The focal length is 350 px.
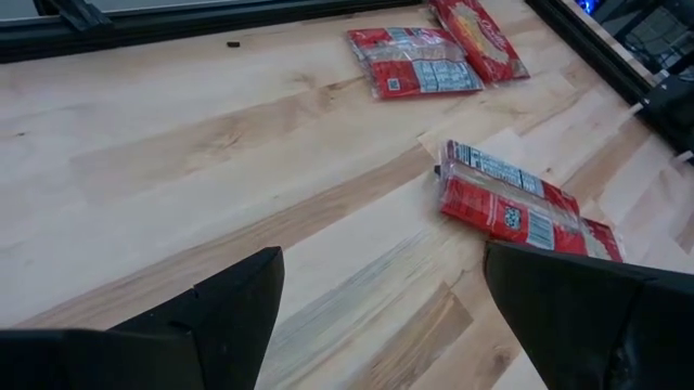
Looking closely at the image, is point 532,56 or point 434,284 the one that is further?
point 532,56

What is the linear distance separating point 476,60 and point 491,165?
180mm

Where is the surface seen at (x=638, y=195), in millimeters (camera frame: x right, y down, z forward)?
(400, -4, 482)

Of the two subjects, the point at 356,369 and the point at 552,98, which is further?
the point at 552,98

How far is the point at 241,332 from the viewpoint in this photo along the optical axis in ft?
0.257

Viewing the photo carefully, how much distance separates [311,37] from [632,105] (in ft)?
1.923

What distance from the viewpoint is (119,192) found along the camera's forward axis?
0.778ft

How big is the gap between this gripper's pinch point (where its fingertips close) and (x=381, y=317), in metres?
0.168

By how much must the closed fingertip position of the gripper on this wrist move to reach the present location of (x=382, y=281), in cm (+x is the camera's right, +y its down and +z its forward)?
(1.5, 4.6, 16.8)

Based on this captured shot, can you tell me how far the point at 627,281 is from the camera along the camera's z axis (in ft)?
0.212

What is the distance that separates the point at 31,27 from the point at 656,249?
676mm

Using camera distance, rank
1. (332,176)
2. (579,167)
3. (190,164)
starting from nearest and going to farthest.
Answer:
(190,164) → (332,176) → (579,167)

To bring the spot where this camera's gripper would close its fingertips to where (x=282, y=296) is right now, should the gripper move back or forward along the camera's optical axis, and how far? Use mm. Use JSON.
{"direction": "forward", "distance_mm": 133}

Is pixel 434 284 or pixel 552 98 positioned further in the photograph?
pixel 552 98

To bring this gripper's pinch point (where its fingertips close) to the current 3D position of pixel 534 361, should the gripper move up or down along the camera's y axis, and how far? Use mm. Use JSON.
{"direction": "down", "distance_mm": 20}

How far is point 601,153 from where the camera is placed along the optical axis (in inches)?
19.70

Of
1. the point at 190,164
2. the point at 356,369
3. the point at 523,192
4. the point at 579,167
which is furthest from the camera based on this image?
the point at 579,167

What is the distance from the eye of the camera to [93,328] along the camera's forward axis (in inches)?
7.74

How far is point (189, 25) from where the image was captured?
1.066ft

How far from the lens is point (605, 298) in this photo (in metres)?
0.063

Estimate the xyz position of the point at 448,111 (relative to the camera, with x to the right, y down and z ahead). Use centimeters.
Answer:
(11.6, -10.4, 41.6)

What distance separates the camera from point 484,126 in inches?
16.82

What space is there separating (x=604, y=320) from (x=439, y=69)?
1.312 ft

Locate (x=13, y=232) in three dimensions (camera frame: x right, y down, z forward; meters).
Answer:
(-0.198, 0.020, 0.204)

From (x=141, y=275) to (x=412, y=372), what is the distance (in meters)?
0.194

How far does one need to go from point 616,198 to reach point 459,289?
312mm

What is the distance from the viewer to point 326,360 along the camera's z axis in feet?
0.765
